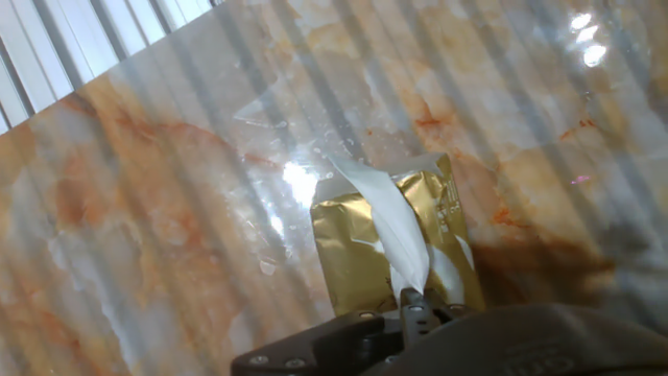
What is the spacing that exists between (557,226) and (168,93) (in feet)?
1.081

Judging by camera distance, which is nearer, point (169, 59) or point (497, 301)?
point (497, 301)

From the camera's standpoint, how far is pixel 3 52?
403mm

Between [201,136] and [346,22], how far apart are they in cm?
15.0

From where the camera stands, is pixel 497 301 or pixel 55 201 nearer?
pixel 497 301

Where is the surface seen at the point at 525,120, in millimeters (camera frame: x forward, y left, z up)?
(373, -146, 55)

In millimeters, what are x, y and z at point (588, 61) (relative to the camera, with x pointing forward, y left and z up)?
(372, -194, 101)

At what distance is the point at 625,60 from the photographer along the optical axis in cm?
37.1

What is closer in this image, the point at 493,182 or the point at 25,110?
the point at 493,182

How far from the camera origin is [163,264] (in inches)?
15.02

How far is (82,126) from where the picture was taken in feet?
1.290

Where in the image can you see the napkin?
[391, 226]

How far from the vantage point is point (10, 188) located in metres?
0.393

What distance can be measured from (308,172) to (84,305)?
21.0 centimetres

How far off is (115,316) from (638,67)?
45.8 centimetres

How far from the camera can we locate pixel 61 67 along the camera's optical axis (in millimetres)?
398

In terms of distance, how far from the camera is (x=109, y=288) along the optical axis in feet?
1.255

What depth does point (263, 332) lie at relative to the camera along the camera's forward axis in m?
0.374
